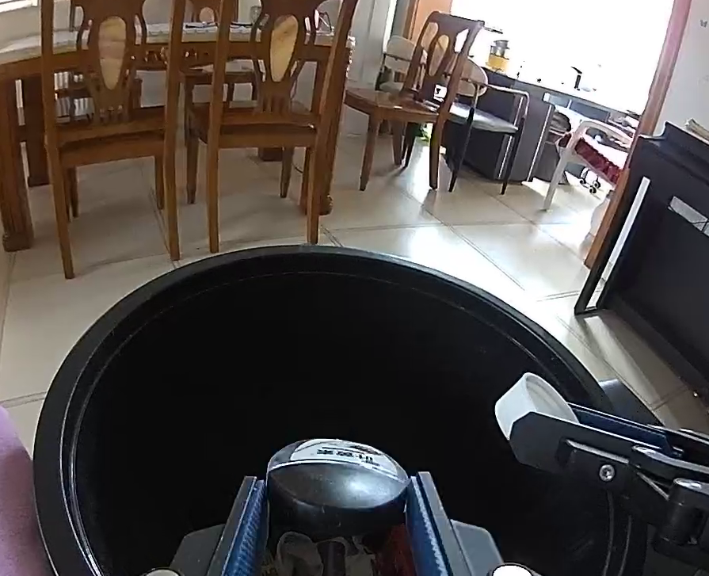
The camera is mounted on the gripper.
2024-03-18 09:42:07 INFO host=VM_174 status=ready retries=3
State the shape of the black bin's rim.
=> Round
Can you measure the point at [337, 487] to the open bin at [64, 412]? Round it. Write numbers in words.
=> Thirteen centimetres
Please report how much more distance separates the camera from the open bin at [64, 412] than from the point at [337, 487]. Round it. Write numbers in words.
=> Six centimetres
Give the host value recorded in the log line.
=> The host is VM_174.
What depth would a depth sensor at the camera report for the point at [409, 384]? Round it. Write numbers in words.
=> Thirty-four centimetres
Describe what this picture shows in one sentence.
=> A gripper holds a shiny dark rounded object over a large black bin, with another gripper holding a small white item at the right and wooden chairs around a table on a tiled floor behind.
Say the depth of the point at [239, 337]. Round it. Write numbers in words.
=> Twenty-nine centimetres
